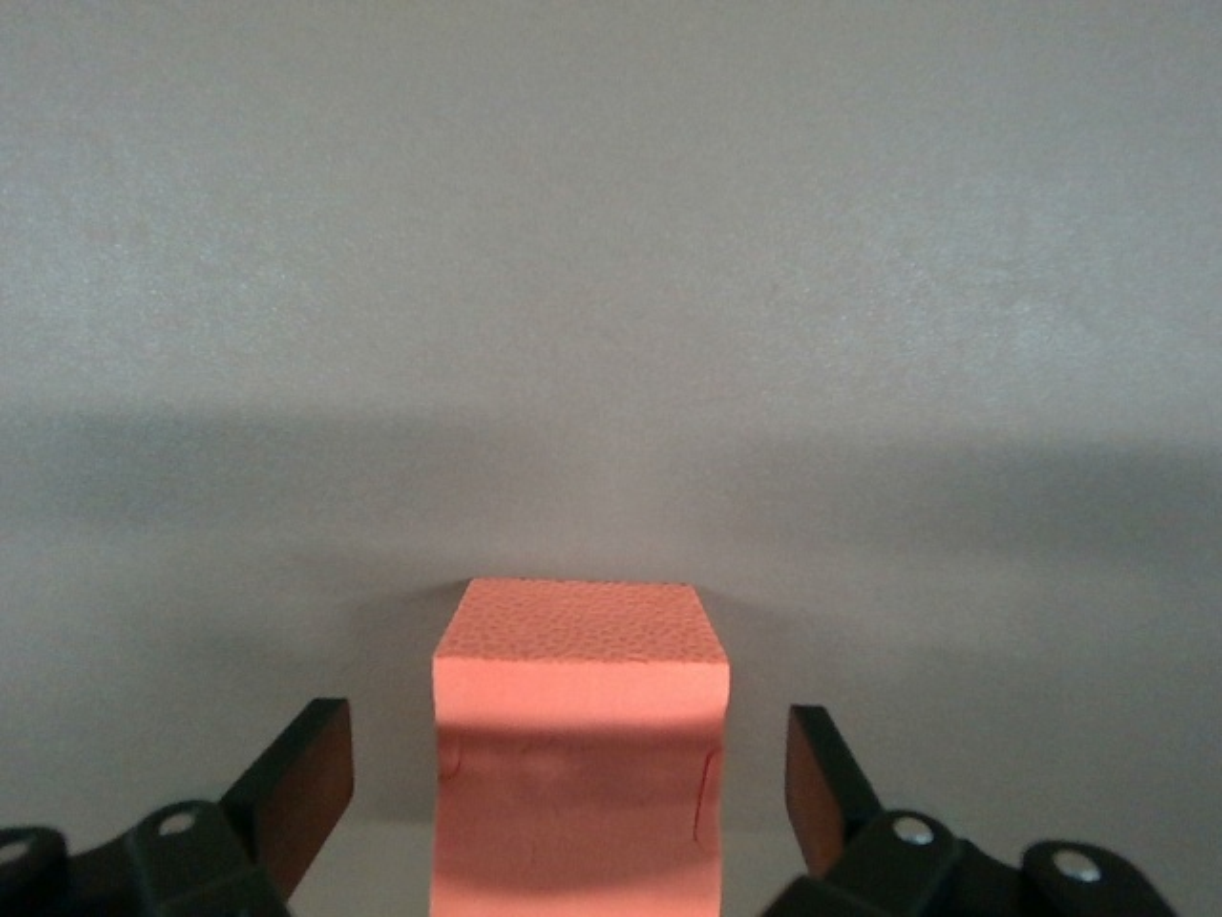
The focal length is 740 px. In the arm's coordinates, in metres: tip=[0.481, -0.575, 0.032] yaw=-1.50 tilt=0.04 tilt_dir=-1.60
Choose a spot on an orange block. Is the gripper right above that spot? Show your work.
Orange block: at (583, 692)
Going straight down, the gripper lands at: (570, 746)
Gap right in the picture ≈ 0.003 m
Gap up in the picture ≈ 0.021 m
Picture right, in the arm's axes = (cos(yaw), sin(yaw)) = (cos(-1.50), sin(-1.50)) = (0.071, -0.997)
Picture up, in the arm's axes = (-sin(yaw), cos(yaw)) = (0.997, 0.071)
Move = gap right × picture right + gap up × picture up = 0.003 × (0.071, -0.997) + 0.021 × (0.997, 0.071) = (0.021, -0.002) m
New position = tip + move = (0.481, -0.575) + (0.021, -0.002) = (0.502, -0.577) m
Distance to move = √(0.021² + (-0.002)²) = 0.021 m
Lined up (within 0.02 m)? 0.021 ≥ 0.02, so no
